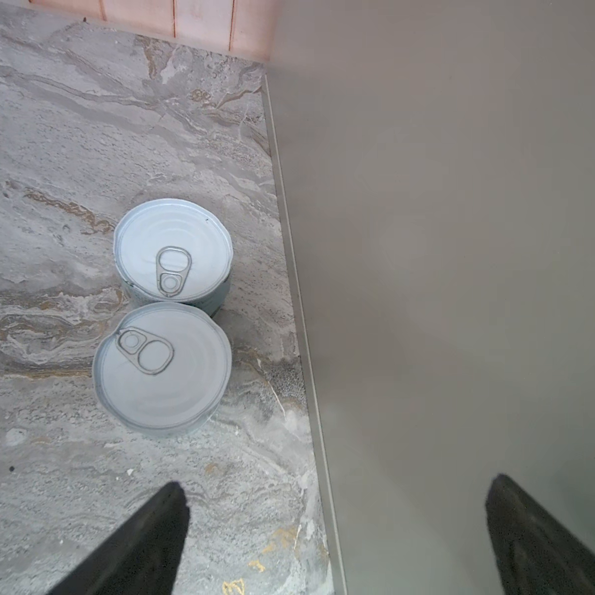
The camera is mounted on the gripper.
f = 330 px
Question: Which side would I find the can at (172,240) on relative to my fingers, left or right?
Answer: Left

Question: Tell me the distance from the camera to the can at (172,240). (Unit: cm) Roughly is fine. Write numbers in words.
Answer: Twenty-three centimetres

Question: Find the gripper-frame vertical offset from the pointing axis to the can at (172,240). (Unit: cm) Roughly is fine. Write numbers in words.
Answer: Up: two centimetres

